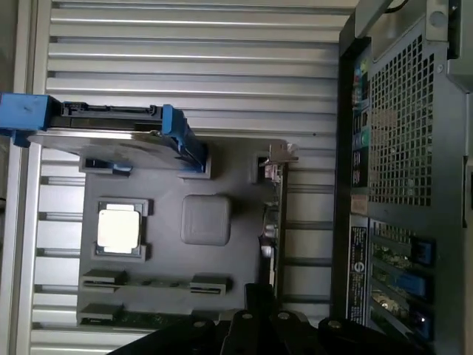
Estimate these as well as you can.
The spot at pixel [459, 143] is 17 cm above the work surface.
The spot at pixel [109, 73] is 0 cm above the work surface.
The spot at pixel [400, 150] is 11 cm above the work surface.
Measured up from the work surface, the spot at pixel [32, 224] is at 0 cm.
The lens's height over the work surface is 32 cm.
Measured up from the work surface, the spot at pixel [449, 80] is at 16 cm.
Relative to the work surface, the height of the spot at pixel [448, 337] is 16 cm.
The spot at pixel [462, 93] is 17 cm above the work surface.
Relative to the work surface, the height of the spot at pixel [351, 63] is 2 cm.
